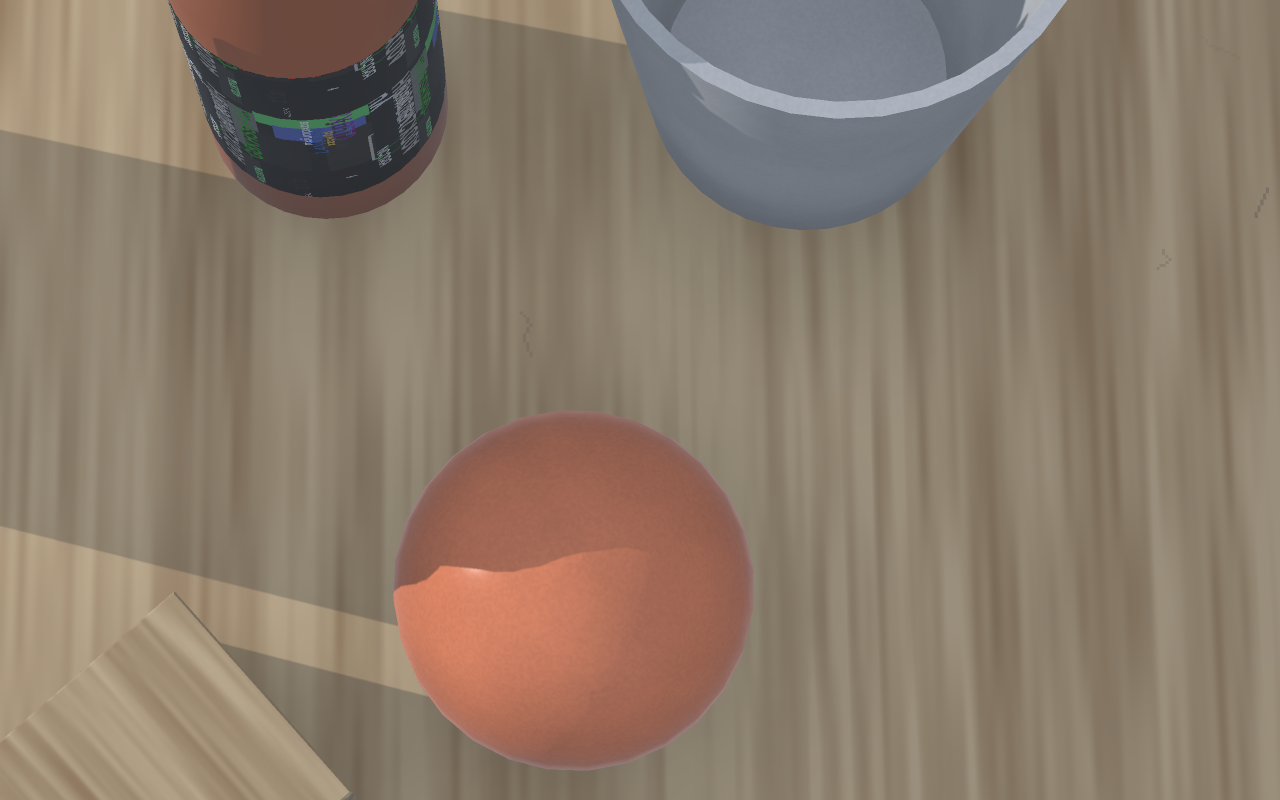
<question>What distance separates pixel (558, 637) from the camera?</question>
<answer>About 0.64 m from the camera.</answer>
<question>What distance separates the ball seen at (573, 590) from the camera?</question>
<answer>About 0.64 m from the camera.</answer>
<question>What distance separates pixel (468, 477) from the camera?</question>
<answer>About 0.66 m from the camera.</answer>
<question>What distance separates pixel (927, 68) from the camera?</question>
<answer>About 0.73 m from the camera.</answer>
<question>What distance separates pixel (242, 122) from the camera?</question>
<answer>About 0.67 m from the camera.</answer>
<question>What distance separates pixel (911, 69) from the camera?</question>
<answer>About 0.73 m from the camera.</answer>
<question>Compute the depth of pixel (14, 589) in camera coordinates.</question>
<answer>Pixel (14, 589) sits about 0.71 m away.</answer>
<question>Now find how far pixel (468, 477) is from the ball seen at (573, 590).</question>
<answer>My estimate is 0.03 m.</answer>
